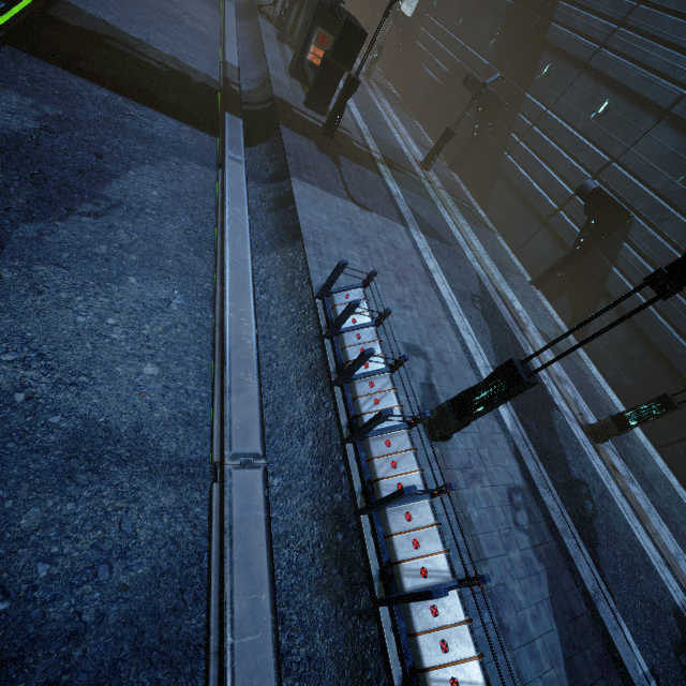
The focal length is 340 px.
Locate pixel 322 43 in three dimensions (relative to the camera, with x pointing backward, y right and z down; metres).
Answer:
(-17.61, -1.07, -15.38)

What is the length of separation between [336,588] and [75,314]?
256 inches

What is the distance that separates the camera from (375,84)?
30.7m

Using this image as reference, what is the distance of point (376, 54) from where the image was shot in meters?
28.8

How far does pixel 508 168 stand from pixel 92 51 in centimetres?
2138

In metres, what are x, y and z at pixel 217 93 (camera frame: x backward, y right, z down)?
(-15.00, -5.51, -10.90)

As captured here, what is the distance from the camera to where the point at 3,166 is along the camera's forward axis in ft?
24.1

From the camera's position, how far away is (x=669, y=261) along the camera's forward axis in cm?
1416

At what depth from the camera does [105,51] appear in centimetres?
1227

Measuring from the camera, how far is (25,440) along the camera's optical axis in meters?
4.87

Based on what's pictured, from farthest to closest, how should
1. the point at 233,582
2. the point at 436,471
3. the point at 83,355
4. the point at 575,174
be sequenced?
the point at 575,174
the point at 436,471
the point at 83,355
the point at 233,582

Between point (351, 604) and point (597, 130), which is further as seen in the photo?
point (597, 130)

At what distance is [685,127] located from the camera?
574 inches

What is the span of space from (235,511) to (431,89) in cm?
3563

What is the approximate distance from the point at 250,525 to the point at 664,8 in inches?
1044

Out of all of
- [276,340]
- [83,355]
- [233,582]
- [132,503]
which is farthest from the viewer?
[276,340]

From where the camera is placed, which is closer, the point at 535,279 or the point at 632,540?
the point at 632,540

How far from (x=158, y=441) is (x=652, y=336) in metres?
18.2

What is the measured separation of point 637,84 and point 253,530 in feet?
79.0

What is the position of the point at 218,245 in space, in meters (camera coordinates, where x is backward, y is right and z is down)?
(-9.01, -3.28, -2.55)

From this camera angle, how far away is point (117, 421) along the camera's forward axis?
559 cm

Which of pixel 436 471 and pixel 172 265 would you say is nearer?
pixel 436 471

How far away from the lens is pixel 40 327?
5.84 metres
